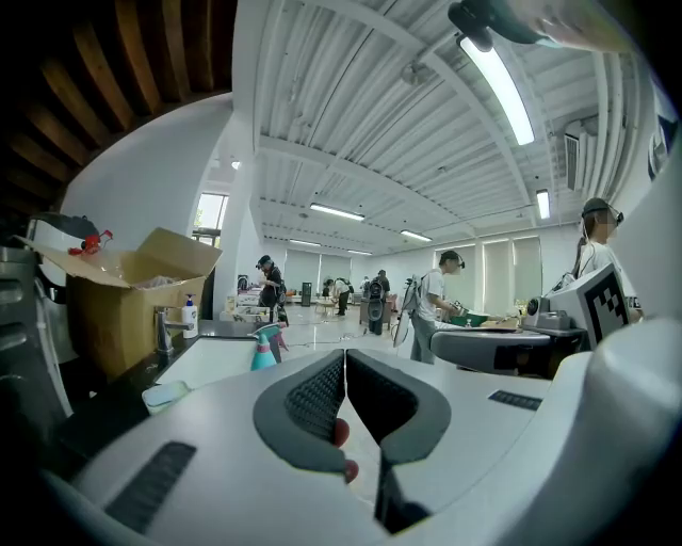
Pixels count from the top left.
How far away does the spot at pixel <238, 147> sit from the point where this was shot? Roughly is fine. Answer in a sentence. Looking through the camera, the spot at pixel <238, 147> is about 141 centimetres away.
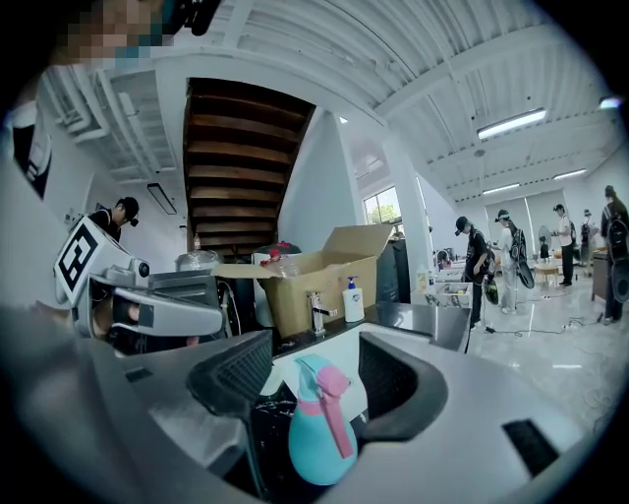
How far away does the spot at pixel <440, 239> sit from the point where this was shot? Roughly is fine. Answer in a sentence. Looking through the camera, the spot at pixel <440, 239> is about 337 centimetres away.
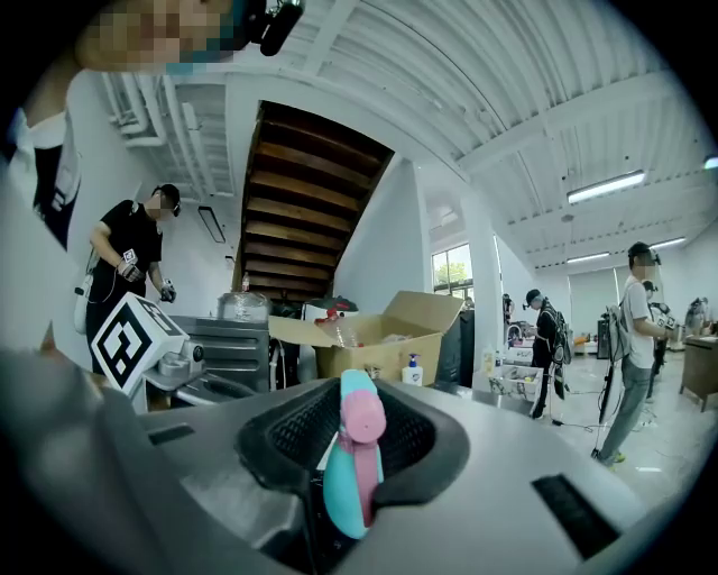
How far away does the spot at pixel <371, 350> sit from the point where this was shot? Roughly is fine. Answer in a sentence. Looking through the camera, the spot at pixel <371, 350> is about 62 centimetres away.
